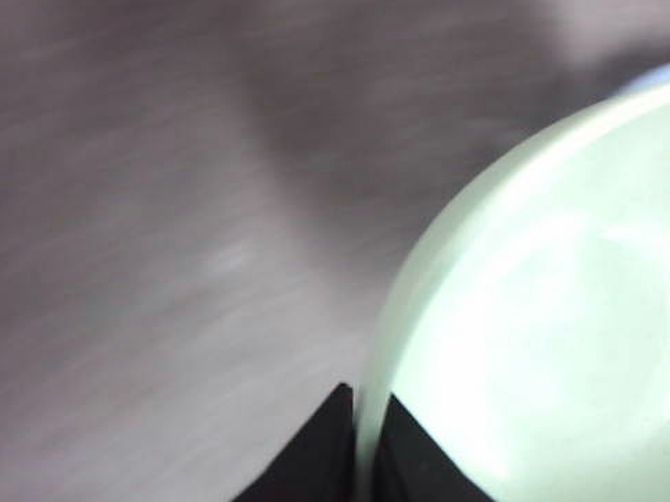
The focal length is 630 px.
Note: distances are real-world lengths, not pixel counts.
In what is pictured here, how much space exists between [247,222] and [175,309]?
0.142 ft

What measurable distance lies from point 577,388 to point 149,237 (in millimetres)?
163

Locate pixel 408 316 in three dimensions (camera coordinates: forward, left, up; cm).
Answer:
(9.4, -1.1, -1.0)

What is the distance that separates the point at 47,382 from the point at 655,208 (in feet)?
0.692

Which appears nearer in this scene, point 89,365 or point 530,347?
point 530,347

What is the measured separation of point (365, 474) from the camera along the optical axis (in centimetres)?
10.1

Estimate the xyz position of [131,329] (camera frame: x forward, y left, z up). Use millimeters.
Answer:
(242, 77, -30)

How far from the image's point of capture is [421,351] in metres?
0.135

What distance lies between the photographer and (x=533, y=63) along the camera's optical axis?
27.1 cm

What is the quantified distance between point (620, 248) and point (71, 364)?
194mm

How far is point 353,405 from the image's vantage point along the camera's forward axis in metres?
0.110

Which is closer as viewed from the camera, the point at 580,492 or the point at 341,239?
the point at 580,492

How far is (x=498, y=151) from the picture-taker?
0.269 metres

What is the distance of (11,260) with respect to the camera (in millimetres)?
234

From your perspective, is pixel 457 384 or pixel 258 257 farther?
pixel 258 257

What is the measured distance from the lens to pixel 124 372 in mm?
242

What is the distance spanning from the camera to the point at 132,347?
0.796 ft

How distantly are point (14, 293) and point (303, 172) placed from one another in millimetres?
114

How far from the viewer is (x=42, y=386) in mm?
237

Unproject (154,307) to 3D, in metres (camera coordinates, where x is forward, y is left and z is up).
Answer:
(0.244, 0.069, -0.021)

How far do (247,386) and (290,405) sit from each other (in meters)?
0.019
